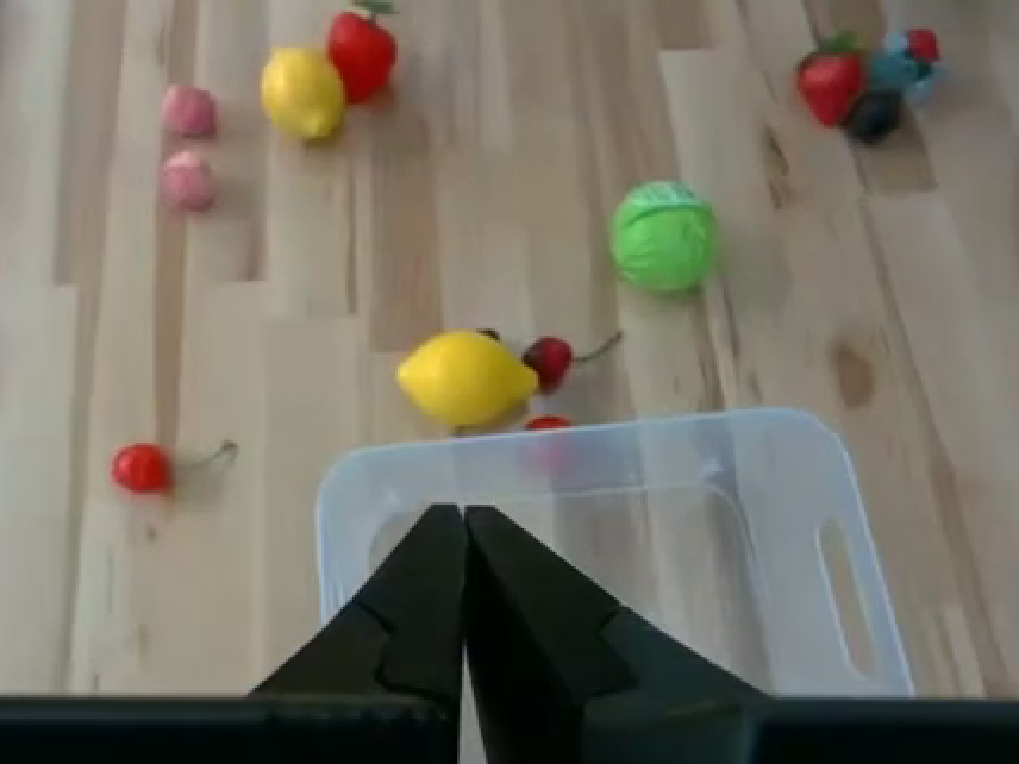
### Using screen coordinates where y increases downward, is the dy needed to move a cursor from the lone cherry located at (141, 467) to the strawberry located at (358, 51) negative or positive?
Negative.

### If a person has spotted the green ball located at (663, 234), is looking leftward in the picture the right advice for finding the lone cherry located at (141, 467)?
Yes.

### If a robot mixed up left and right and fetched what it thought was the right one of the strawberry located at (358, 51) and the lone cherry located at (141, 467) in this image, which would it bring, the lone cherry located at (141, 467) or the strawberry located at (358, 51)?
The lone cherry.

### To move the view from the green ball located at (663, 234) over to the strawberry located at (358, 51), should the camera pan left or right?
Left.

